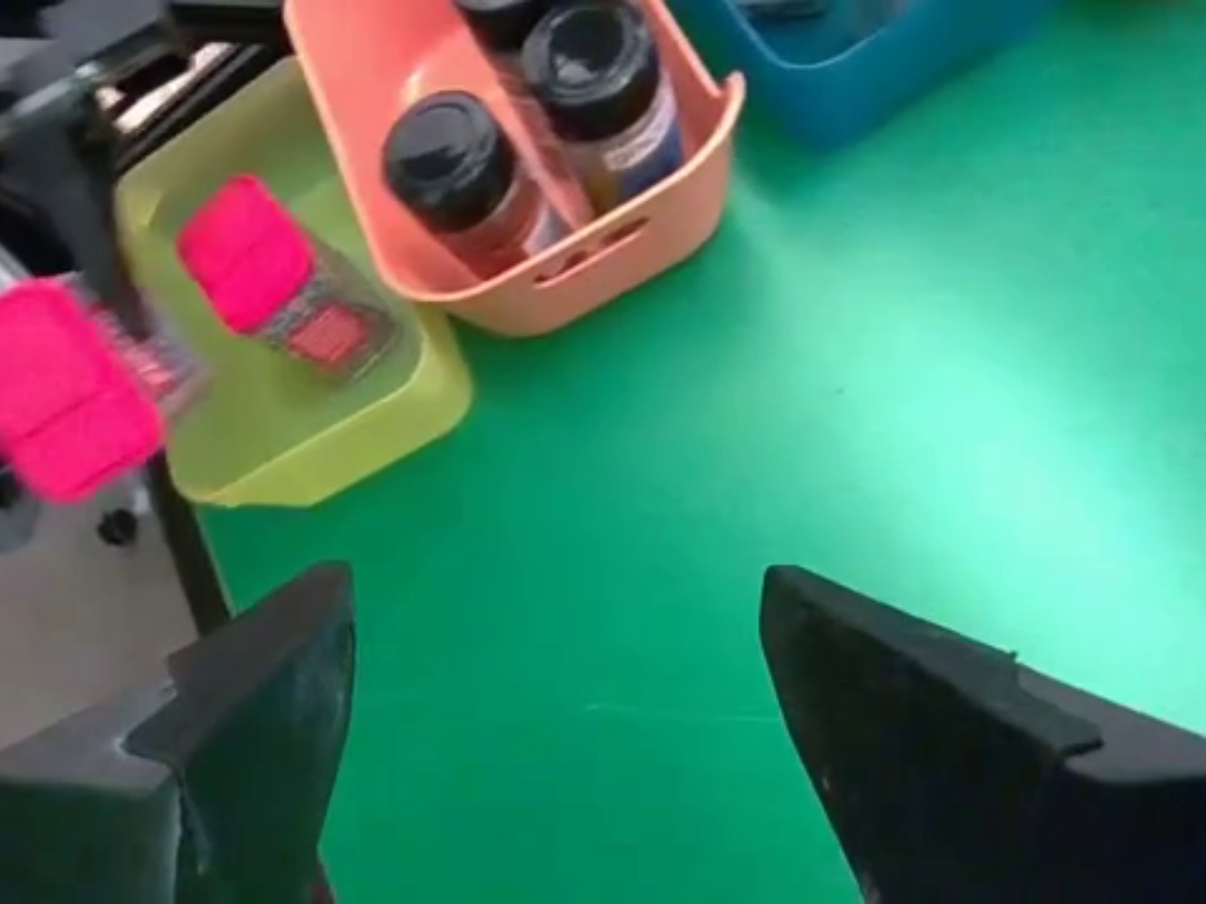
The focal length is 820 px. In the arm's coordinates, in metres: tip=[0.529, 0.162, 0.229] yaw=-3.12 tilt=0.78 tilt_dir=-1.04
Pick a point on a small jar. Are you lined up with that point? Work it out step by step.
Small jar: pixel (458, 177)
Where the gripper would land, going straight down: (776, 672)
Gap right in the image ≈ -0.073 m
Gap up in the image ≈ 0.157 m
Image right, in the arm's axes = (cos(yaw), sin(yaw)) = (cos(-3.12), sin(-3.12)) = (-1.000, -0.022)
Image up, in the arm's axes = (-sin(yaw), cos(yaw)) = (0.022, -1.000)
Move = gap right × image right + gap up × image up = -0.073 × (-1.000, -0.022) + 0.157 × (0.022, -1.000) = (0.076, -0.155) m
Target = tip + move = (0.529, 0.162) + (0.076, -0.155) = (0.605, 0.007) m
Distance to move = √(0.076² + (-0.155)²) = 0.173 m
Lined up (within 0.02 m)? 0.173 ≥ 0.02, so no
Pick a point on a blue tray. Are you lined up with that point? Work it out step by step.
Blue tray: pixel (842, 64)
Where the gripper would land, going straight down: (776, 672)
Gap right in the image ≈ 0.049 m
Gap up in the image ≈ 0.202 m
Image right, in the arm's axes = (cos(yaw), sin(yaw)) = (cos(-3.12), sin(-3.12)) = (-1.000, -0.022)
Image up, in the arm's axes = (-sin(yaw), cos(yaw)) = (0.022, -1.000)
Move = gap right × image right + gap up × image up = 0.049 × (-1.000, -0.022) + 0.202 × (0.022, -1.000) = (-0.045, -0.203) m
Target = tip + move = (0.529, 0.162) + (-0.045, -0.203) = (0.484, -0.041) m
Distance to move = √((-0.045)² + (-0.203)²) = 0.208 m
Lined up (within 0.02 m)? 0.208 ≥ 0.02, so no
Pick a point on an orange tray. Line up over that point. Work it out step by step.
Orange tray: pixel (385, 51)
Where the gripper would land, going straight down: (776, 672)
Gap right in the image ≈ -0.150 m
Gap up in the image ≈ 0.298 m
Image right, in the arm's axes = (cos(yaw), sin(yaw)) = (cos(-3.12), sin(-3.12)) = (-1.000, -0.022)
Image up, in the arm's axes = (-sin(yaw), cos(yaw)) = (0.022, -1.000)
Move = gap right × image right + gap up × image up = -0.150 × (-1.000, -0.022) + 0.298 × (0.022, -1.000) = (0.157, -0.295) m
Target = tip + move = (0.529, 0.162) + (0.157, -0.295) = (0.686, -0.133) m
Distance to move = √(0.157² + (-0.295)²) = 0.334 m
Lined up to begin with (within 0.02 m)? 0.334 ≥ 0.02, so no
